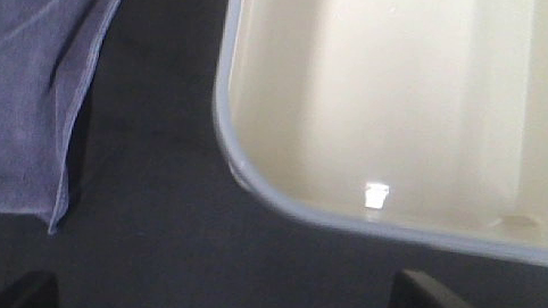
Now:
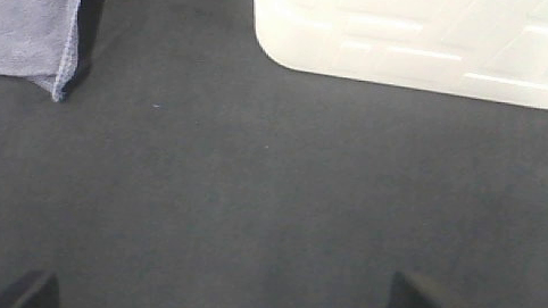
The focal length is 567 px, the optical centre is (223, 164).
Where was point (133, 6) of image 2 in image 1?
[116, 133]
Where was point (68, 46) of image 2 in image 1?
[61, 186]
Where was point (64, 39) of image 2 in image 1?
[55, 172]
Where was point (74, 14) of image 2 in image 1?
[63, 153]
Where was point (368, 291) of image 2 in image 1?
out of view
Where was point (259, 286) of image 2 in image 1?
out of view
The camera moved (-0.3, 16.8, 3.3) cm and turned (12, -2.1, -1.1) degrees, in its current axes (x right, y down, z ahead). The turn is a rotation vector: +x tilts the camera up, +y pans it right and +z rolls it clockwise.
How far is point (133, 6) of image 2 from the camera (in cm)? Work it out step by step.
Match in image 1: (116, 133)
Lens distortion: small
Corrected for the turn = (116, 133) rotated by (-12, 2.1, 1.1) degrees = (136, 250)
Shift in y = 250 - 6 = 244 px
Pixels from centre = 250 - 164 = 86 px
Depth = (focal length * move down - pixels from centre * move ahead) / shift = (567 * 16.8 - 86 * 3.3) / 244 = (9525.6 - 283.8) / 244 = 9241.8 / 244 = 37.9 cm
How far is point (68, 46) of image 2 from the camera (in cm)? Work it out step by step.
Match in image 1: (61, 186)
Lens distortion: small
Corrected for the turn = (61, 186) rotated by (-12, 2.1, 1.1) degrees = (77, 304)
Shift in y = 304 - 46 = 258 px
Pixels from centre = 304 - 164 = 140 px
Depth = (focal length * move down - pixels from centre * move ahead) / shift = (567 * 16.8 - 140 * 3.3) / 258 = (9525.6 - 462) / 258 = 9063.6 / 258 = 35.1 cm
